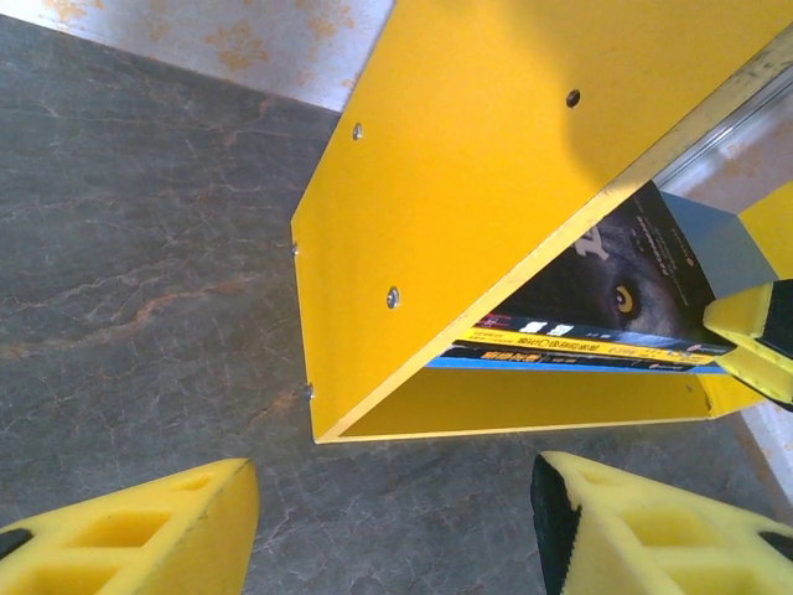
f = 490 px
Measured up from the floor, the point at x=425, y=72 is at 0.211 m.
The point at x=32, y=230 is 0.000 m above the floor.
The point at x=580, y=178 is 0.258 m above the floor.
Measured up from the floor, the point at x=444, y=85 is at 0.220 m.
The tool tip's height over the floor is 0.240 m.
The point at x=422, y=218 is 0.177 m above the floor.
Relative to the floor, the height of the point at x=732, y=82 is 0.304 m.
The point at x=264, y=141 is 0.000 m above the floor.
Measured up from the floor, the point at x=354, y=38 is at 0.085 m.
